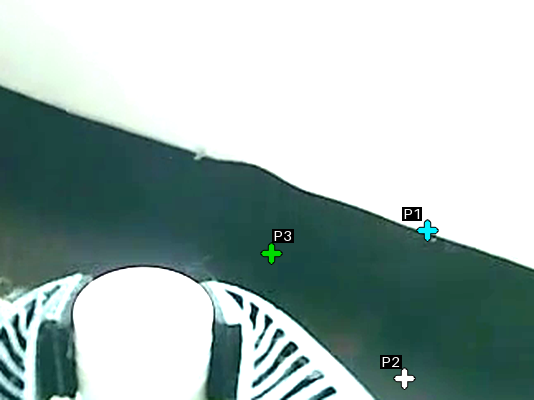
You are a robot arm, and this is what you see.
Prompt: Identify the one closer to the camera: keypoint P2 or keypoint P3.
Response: keypoint P2

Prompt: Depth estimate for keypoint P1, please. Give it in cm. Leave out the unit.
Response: 49.9

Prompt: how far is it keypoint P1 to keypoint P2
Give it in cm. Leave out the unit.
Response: 12.1

